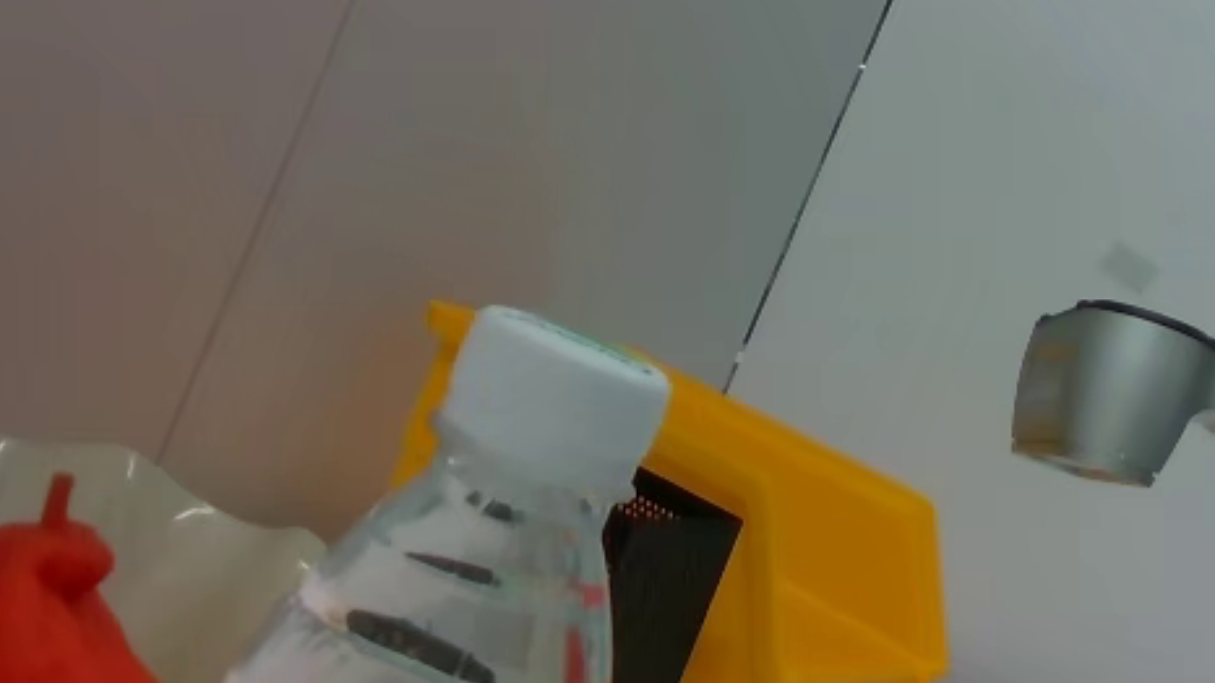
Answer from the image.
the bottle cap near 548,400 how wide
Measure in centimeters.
2.0cm
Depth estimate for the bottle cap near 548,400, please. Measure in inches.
I'd estimate 8.7in.
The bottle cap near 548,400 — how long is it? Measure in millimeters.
I'd say 31mm.
